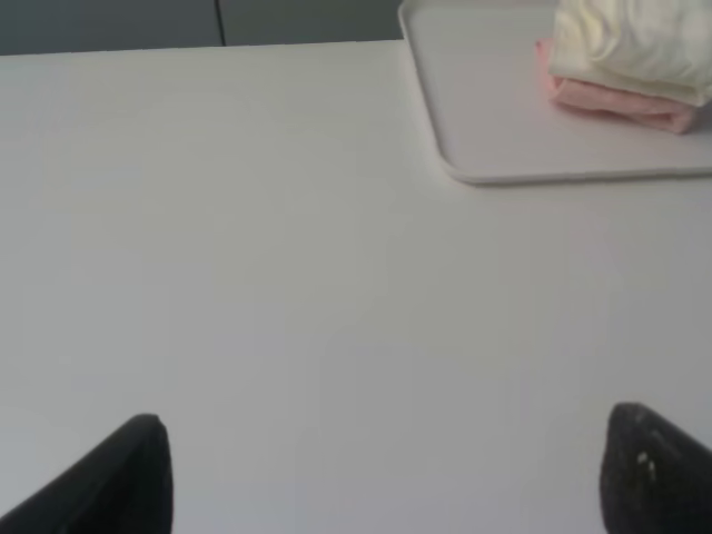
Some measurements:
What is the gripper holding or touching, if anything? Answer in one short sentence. The gripper isn't holding or touching anything.
What is the depth value of the surface at (x=413, y=55)? roughly 62.0 centimeters
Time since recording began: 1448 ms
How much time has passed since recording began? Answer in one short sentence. 1448 ms have passed since recording began.
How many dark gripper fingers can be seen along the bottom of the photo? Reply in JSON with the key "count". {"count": 2}
If I'm looking through this camera, how far away is the surface at (x=494, y=273)? roughly 47.1 centimeters
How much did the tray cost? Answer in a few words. Can't tell from the photo.
the tray at pixel (x=477, y=122) further than 100 centimeters from cam no
